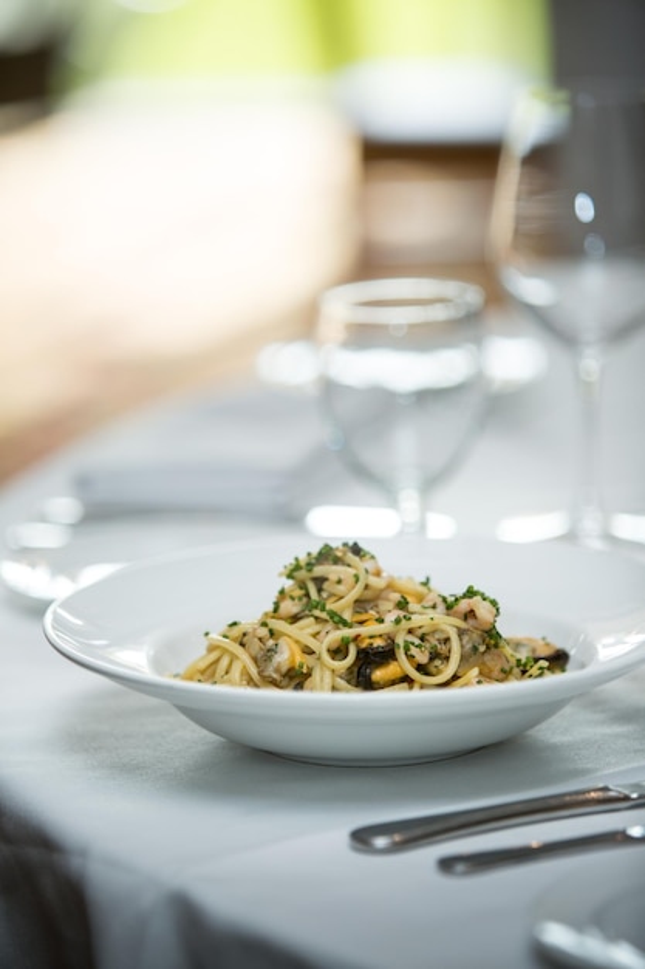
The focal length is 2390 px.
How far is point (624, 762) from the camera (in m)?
0.924
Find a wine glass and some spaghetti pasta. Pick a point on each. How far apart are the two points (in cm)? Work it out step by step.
Wine glass: at (402, 383), depth: about 121.0 cm
Spaghetti pasta: at (367, 635), depth: about 93.5 cm
Difference in the image plane: about 11.3 cm
Depth difference = 121.0 - 93.5 = 27.5 cm
Distance = sqrt(difference in the image plane^2 + depth difference^2) = sqrt(11.3^2 + 27.5^2) = 29.7 cm
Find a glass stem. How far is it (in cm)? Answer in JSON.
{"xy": [588, 449], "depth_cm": 127.2}
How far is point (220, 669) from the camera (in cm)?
94.2
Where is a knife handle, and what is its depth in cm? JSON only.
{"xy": [483, 818], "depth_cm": 85.2}
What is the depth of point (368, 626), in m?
0.944
